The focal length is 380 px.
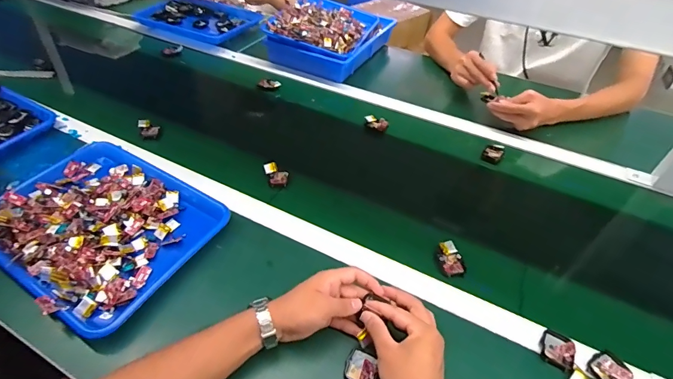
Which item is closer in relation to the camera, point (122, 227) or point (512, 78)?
point (122, 227)

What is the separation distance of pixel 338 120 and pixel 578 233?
0.800 meters

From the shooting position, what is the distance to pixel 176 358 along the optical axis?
0.403m

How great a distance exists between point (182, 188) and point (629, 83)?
0.944m

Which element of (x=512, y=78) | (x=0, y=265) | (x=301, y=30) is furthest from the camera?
(x=512, y=78)

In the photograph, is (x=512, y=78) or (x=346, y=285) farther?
(x=512, y=78)

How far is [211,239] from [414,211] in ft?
1.582

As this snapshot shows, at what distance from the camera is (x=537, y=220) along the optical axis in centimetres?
120.8

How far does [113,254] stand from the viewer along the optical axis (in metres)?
0.522

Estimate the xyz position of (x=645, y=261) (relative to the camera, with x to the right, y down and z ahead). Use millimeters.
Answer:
(628, 146, 813)

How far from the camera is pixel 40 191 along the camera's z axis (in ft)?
1.904

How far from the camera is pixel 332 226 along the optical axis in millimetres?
869

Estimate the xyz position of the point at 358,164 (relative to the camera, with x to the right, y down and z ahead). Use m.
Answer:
(0.047, -0.055, 0.838)

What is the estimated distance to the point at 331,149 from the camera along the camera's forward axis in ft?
2.699

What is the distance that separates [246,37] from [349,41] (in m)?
0.310

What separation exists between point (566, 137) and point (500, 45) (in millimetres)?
352

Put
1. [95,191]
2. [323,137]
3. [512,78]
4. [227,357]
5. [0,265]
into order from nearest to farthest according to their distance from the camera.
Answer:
[227,357], [0,265], [95,191], [323,137], [512,78]

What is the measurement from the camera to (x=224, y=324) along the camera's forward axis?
0.428 meters

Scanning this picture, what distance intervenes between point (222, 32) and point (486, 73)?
0.700 meters

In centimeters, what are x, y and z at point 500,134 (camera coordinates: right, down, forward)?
(35.4, -12.0, 84.0)

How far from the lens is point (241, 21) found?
1073 millimetres

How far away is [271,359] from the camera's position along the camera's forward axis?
45.6cm

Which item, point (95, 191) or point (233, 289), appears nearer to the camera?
point (233, 289)
